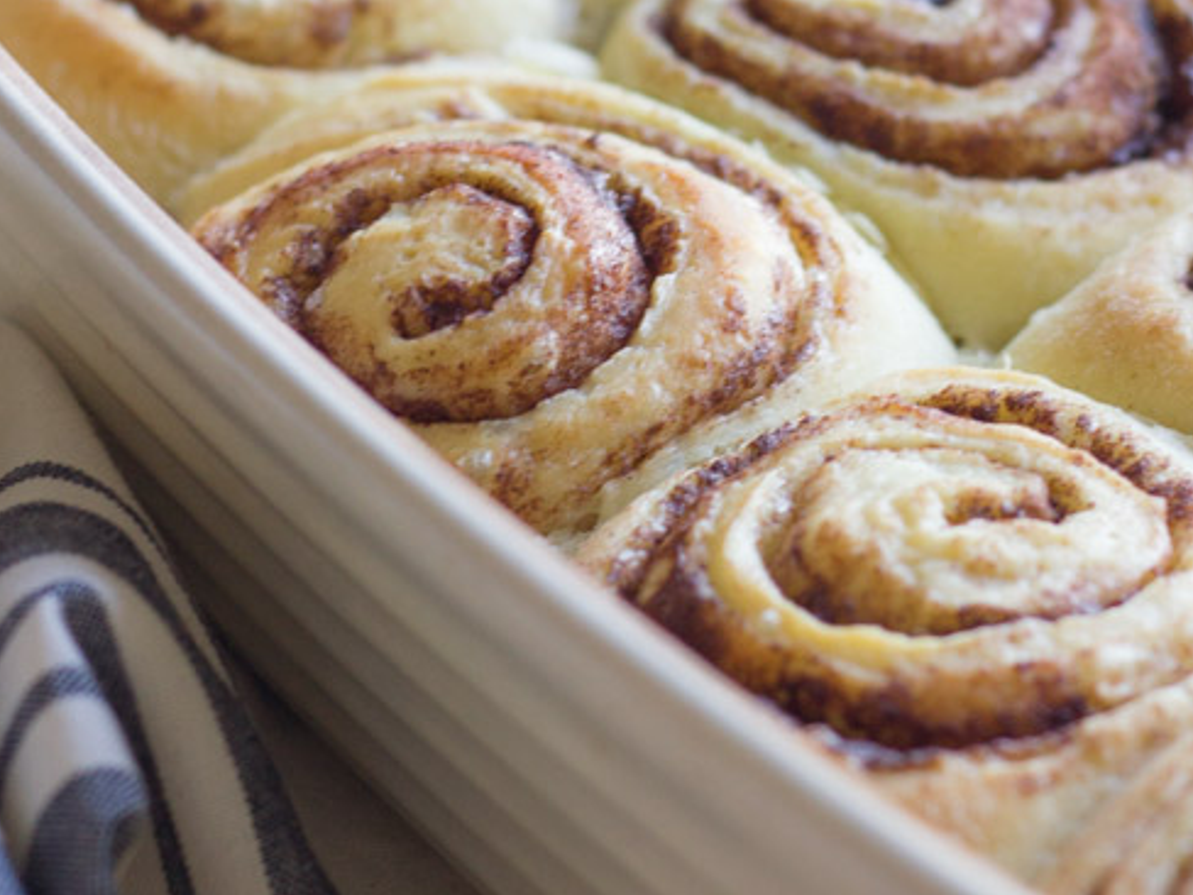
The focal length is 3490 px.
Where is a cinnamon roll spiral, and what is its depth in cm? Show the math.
Location: (561, 277)
Edges: (187, 204), (942, 350)
Size in the image = √((942 − 187)² + (350 − 204)²) = 769 px
Physical size ≈ 8.9 cm
Distance = focal length × physical size / size in the image = 3490 × 8.9 / 769 = 40.4 cm
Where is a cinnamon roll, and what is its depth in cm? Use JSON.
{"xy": [954, 568], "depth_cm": 36.0}
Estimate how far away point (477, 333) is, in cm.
39.5
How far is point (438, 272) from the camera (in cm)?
40.0
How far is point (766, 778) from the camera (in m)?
0.31
